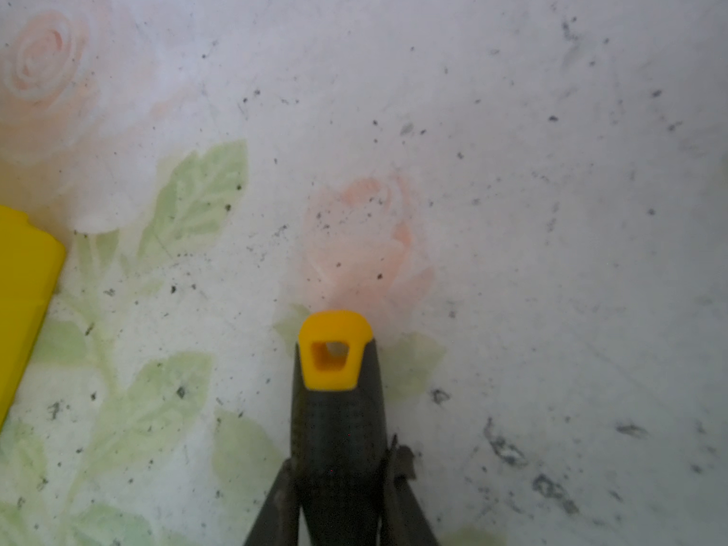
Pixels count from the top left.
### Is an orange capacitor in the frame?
No

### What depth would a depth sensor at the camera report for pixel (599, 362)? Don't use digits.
Ten centimetres

